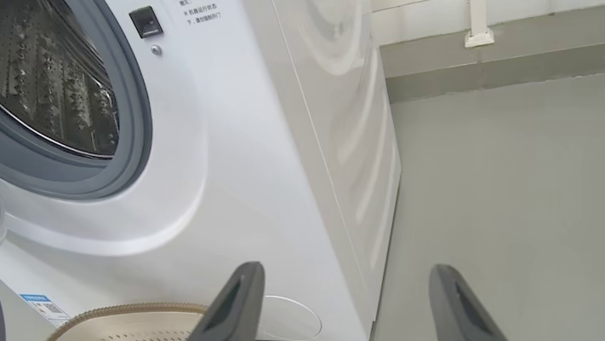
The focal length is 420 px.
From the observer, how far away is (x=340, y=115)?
19.20 inches

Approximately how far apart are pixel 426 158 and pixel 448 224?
0.691ft

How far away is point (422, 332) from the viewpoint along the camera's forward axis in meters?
0.539

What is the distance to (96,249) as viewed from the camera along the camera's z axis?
55.2 cm

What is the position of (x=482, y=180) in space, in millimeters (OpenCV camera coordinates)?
(331, 18, 753)

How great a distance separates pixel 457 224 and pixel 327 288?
314 mm

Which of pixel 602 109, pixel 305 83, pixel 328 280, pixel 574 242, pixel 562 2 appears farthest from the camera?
pixel 562 2

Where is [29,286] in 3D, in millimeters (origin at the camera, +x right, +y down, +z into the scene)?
(-426, 182, 669)

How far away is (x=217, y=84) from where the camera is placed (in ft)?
1.148

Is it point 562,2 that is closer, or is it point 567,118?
point 567,118

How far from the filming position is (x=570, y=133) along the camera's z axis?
0.788 meters

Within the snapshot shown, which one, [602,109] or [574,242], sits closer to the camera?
[574,242]

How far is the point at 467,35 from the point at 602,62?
12.17 inches

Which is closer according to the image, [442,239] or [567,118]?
[442,239]

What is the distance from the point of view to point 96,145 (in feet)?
1.802

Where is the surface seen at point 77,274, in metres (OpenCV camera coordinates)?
(-0.312, 0.145, 0.598)

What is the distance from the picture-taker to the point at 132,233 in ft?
1.733

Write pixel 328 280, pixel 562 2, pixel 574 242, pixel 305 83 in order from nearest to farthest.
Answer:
pixel 305 83
pixel 328 280
pixel 574 242
pixel 562 2

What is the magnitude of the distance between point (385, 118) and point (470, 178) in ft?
0.698

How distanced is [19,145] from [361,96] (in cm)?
43.2

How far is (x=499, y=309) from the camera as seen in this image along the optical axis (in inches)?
20.74

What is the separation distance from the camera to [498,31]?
3.552 feet

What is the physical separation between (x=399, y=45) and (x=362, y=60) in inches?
25.29
